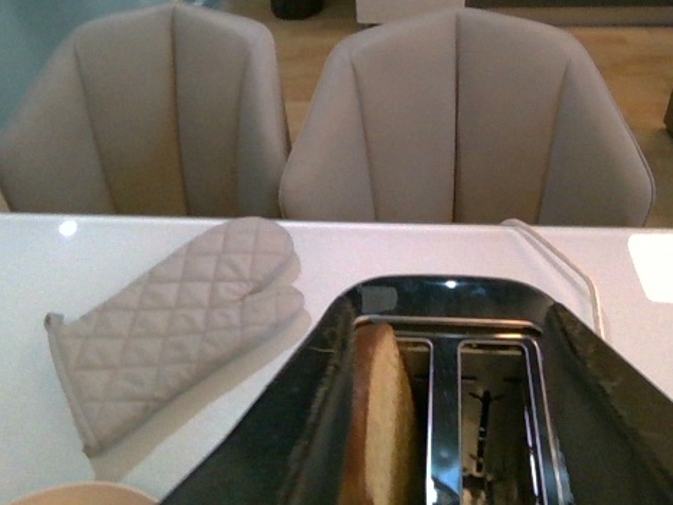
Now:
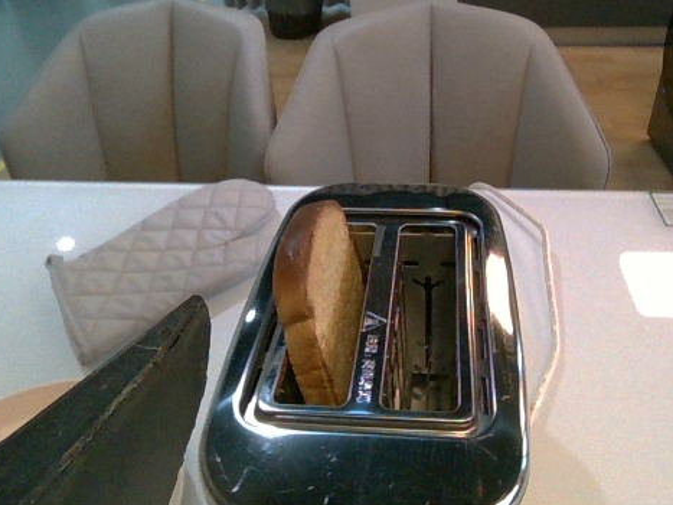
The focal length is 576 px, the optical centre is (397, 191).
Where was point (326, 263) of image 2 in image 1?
[382, 422]
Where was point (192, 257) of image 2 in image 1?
[205, 318]
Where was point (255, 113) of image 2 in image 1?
[267, 134]
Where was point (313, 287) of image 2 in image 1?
[371, 468]
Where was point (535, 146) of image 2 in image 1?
[569, 169]
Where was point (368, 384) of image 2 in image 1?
out of view
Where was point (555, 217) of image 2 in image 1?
[602, 266]
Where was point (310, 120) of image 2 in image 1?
[327, 144]
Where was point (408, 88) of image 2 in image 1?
[432, 105]
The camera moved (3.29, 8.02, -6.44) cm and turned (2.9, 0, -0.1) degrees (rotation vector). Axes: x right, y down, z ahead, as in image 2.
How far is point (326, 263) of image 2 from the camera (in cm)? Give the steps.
In image 1: (382, 422)
Lens distortion: small
Without the rotation = (382, 422) rotated by (-2.9, 0, 0.1) degrees = (381, 457)
Parallax in y = 457 - 263 = 194 px
Pixels from centre = 457 - 191 = 266 px
Depth = (focal length · move down - pixels from centre · move ahead) / parallax = (576 · 8.02 - 266 · (-6.44)) / 194 = (4619.52 - (-1713.04)) / 194 = 6332.56 / 194 = 32.6 cm
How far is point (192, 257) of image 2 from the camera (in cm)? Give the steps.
In image 1: (205, 318)
Lens distortion: small
Without the rotation = (205, 318) rotated by (-2.9, 0, 0.1) degrees = (202, 349)
Parallax in y = 349 - 257 = 92 px
Pixels from centre = 349 - 191 = 158 px
Depth = (focal length · move down - pixels from centre · move ahead) / parallax = (576 · 8.02 - 158 · (-6.44)) / 92 = (4619.52 - (-1017.52)) / 92 = 5637.04 / 92 = 61.3 cm
